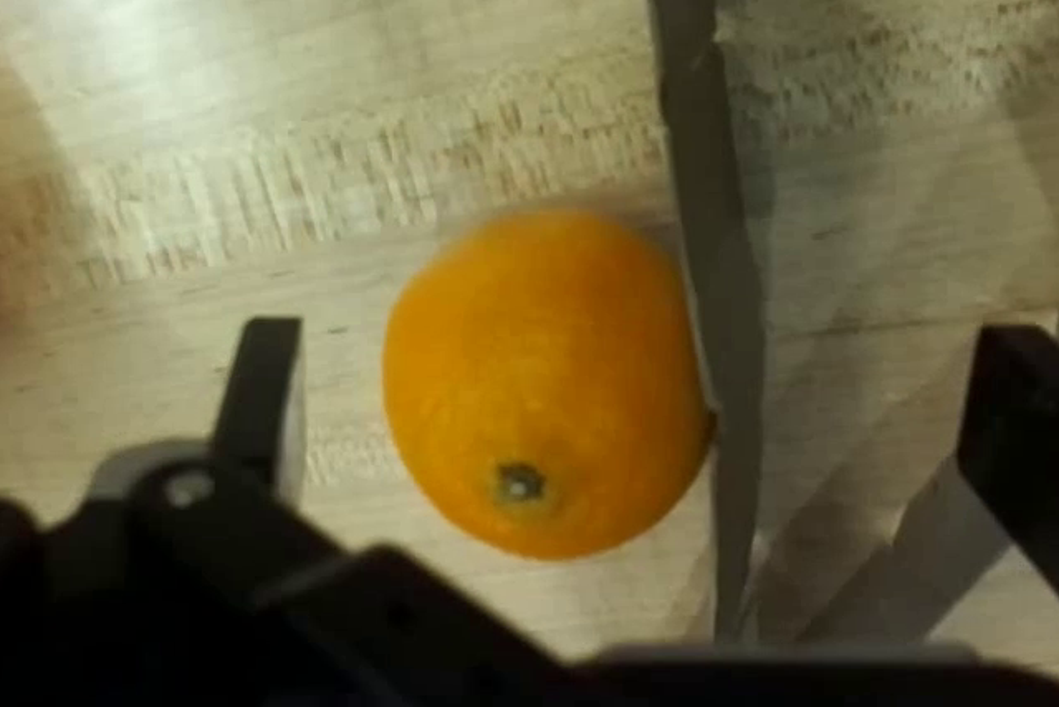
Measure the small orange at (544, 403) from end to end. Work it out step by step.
Real size ~ 5.5 cm
Edges: (509, 215), (574, 557)
Apparent size = sqrt((574 - 509)**2 + (557 - 215)**2) = 348 px
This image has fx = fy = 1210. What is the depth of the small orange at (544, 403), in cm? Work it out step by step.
Distance = focal length * real size / apparent size = 1210 * 5.5 / 348 = 19.1 cm
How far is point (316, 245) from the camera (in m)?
0.238
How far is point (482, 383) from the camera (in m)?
0.178
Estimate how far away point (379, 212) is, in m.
0.232
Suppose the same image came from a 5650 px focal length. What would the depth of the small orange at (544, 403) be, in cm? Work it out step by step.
Distance = focal length * real size / apparent size = 5650 * 5.5 / 348 = 89.3 cm
